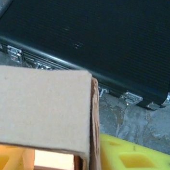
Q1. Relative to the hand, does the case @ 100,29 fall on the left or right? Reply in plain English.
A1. Right, I think.

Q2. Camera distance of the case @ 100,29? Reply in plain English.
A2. The camera is 29.9 cm from the case @ 100,29.

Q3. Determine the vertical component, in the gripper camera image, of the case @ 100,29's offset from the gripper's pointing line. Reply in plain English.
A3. It's 0.7 cm up.

